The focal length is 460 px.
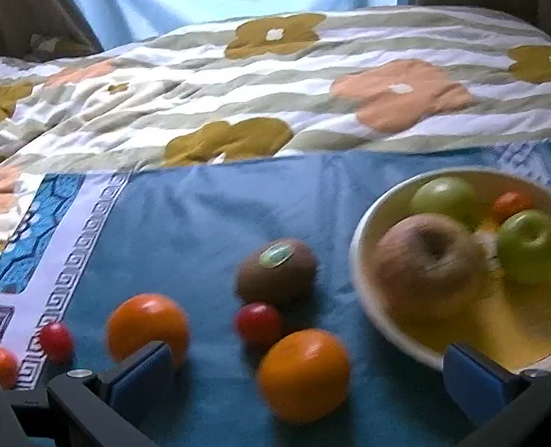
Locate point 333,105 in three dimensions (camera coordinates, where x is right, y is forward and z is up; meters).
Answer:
(0.115, 0.900, 0.239)

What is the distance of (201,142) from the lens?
0.895 metres

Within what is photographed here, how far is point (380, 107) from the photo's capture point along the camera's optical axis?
87.1cm

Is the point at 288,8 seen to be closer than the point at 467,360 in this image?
No

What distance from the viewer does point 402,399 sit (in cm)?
27.2

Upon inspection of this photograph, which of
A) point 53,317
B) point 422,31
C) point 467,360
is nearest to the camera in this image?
point 467,360

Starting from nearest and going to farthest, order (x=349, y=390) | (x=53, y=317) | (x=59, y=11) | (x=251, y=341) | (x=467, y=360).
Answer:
(x=467, y=360), (x=349, y=390), (x=251, y=341), (x=53, y=317), (x=59, y=11)

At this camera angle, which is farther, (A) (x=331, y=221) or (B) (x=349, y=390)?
(A) (x=331, y=221)

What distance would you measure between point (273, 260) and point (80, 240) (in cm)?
23.4

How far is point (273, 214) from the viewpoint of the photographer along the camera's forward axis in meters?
0.424

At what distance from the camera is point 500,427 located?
6.7 cm

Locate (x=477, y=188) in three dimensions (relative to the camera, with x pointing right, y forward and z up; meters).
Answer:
(0.174, 0.369, 0.032)

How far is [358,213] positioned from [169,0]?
1508mm

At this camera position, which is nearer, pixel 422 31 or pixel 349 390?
pixel 349 390

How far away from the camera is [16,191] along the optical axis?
0.938 metres

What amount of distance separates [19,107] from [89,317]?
1055mm

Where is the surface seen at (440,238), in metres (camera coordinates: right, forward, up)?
(0.105, 0.281, -0.009)

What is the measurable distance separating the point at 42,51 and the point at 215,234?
1630 mm

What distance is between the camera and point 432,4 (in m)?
1.357

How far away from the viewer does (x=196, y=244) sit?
0.413 metres

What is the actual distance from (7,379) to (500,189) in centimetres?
45.0

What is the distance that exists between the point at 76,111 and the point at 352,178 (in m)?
0.935

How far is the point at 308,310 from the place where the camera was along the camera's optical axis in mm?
338
